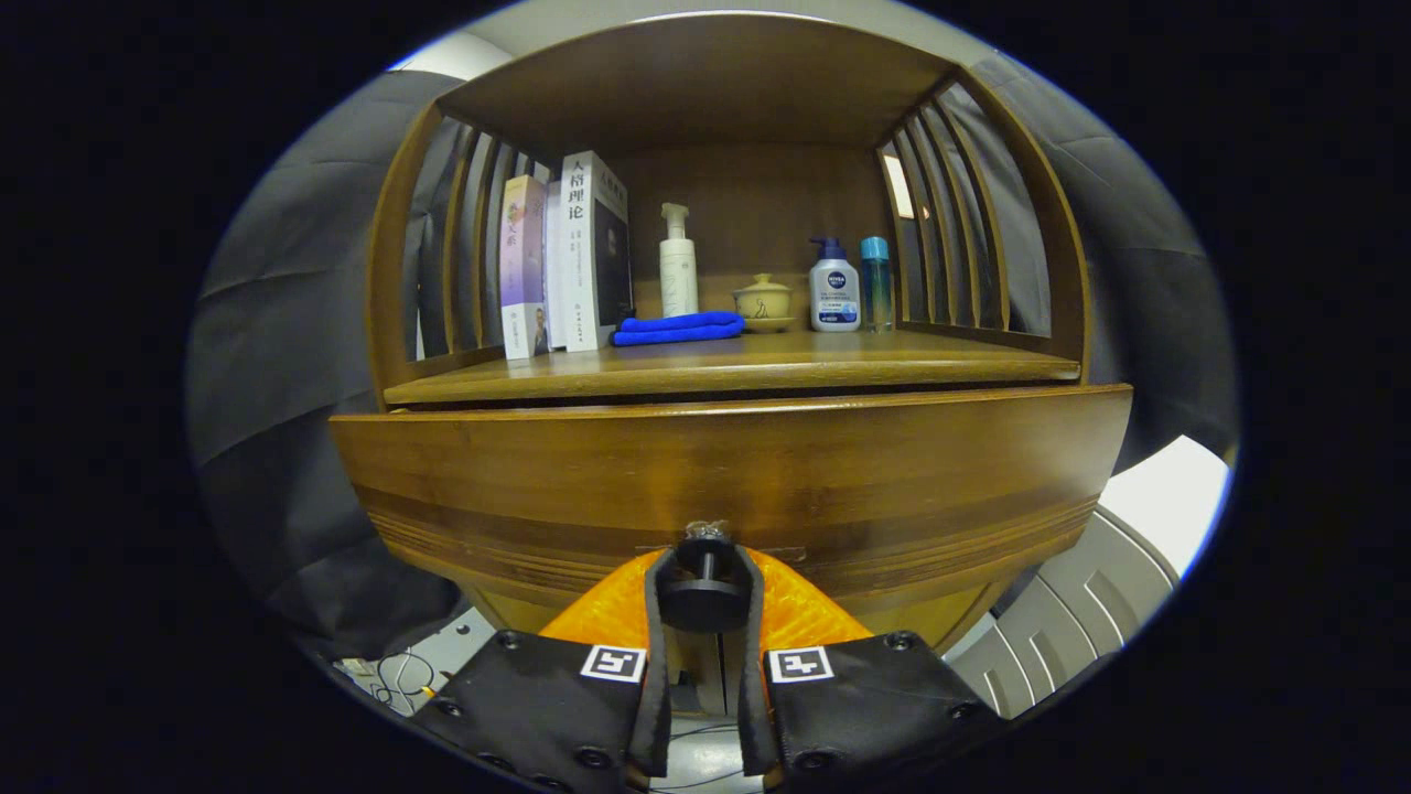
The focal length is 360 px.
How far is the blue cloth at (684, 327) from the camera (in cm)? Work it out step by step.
Real size ~ 13.2 cm
Endpoints: (615, 333), (743, 323)
Size in the image = sqrt((743 - 615)**2 + (333 - 323)**2) = 128 px
Depth = focal length * real size / size in the image = 360 * 13.2 / 128 = 37.1 cm
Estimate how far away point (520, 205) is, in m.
0.276
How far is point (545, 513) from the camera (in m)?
0.153
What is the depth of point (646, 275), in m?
0.487
